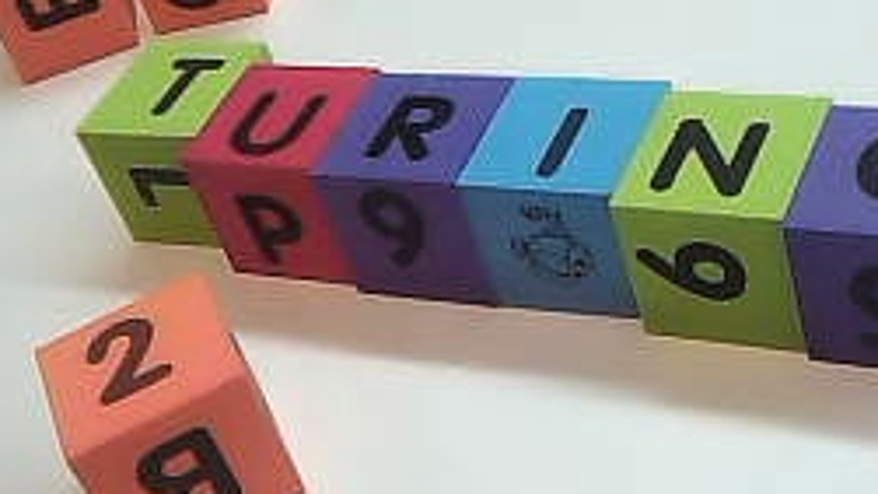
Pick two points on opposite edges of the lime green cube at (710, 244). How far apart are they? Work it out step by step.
Real span ≈ 6.8 cm
Opposite edges: (701, 336), (726, 96)
Apparent span = √((726 − 701)² + (336 − 96)²) = 241 px
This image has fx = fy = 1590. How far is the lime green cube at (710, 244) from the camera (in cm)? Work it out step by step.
Depth = focal length × real span / apparent span = 1590 × 6.8 / 241 = 44.9 cm
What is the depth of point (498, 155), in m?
0.45
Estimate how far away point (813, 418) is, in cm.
41.7
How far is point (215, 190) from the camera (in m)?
0.50
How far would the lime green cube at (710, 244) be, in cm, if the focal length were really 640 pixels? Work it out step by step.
Depth = focal length × real span / apparent span = 640 × 6.8 / 241 = 18.1 cm
